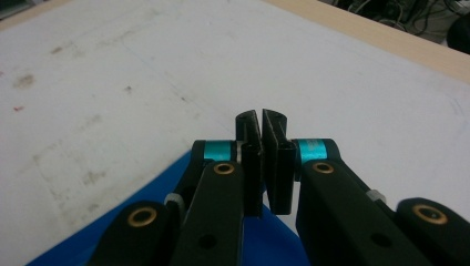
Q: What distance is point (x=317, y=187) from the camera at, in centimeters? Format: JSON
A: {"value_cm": 6.5}
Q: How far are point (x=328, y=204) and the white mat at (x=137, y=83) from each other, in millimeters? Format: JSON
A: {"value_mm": 288}
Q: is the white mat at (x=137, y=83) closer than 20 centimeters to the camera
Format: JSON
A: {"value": false}
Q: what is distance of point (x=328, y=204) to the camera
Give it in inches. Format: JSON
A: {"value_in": 2.3}
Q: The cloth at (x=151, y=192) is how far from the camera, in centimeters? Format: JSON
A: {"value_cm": 20.5}
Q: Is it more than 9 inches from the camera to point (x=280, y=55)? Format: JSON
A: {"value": true}
